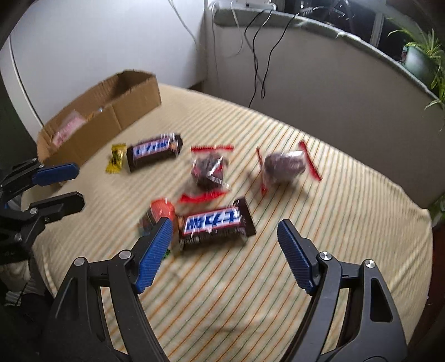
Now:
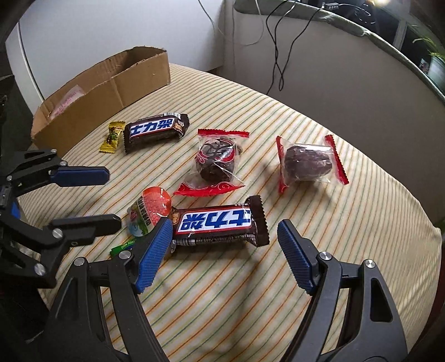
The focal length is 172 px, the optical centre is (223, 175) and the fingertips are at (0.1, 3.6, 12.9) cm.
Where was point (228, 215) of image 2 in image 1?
[222, 215]
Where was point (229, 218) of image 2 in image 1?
[222, 217]
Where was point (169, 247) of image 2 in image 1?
[176, 246]
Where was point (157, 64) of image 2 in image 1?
[148, 88]
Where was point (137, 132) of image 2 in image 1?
[139, 155]
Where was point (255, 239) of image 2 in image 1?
[244, 232]
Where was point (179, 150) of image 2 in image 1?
[177, 166]
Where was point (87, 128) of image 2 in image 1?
[90, 151]
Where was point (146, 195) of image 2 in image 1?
[153, 205]
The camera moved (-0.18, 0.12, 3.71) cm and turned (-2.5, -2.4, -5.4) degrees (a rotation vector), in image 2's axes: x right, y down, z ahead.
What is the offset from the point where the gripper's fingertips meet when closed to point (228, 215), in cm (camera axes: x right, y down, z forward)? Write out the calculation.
In image 1: (222, 215)
Lens distortion: small
Corrected for the turn = (222, 215) rotated by (2.5, 2.4, 5.4) degrees = (226, 207)
Shift in y = 207 − 215 = -8 px, too small to triangulate
Depth by eye ≈ 12.4 cm
Right of the camera = (x − centre x) × depth ÷ focal length = (228 − 223) × 12.4 ÷ 172 = 0.4 cm
Down from the camera = (y − centre y) × depth ÷ focal length = (215 − 175) × 12.4 ÷ 172 = 2.9 cm
Offset = (right, down, depth) − fingertips = (0.4, 2.9, 12.4) − (0.1, 3.6, 12.9) = (0.3, -0.7, -0.5) cm
Between the fingers? yes
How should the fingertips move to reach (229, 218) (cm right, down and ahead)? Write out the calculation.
In image 1: (222, 217)
Lens distortion: small
Corrected for the turn = (222, 217) rotated by (2.5, 2.4, 5.4) degrees = (226, 209)
Shift in y = 209 − 218 = -9 px, too small to triangulate
Depth by eye ≈ 12.3 cm
Right of the camera = (x − centre x) × depth ÷ focal length = (229 − 223) × 12.3 ÷ 172 = 0.4 cm
Down from the camera = (y − centre y) × depth ÷ focal length = (218 − 175) × 12.3 ÷ 172 = 3.1 cm
Offset = (right, down, depth) − fingertips = (0.4, 3.1, 12.3) − (0.1, 3.6, 12.9) = (0.3, -0.5, -0.6) cm
Between the fingers? yes
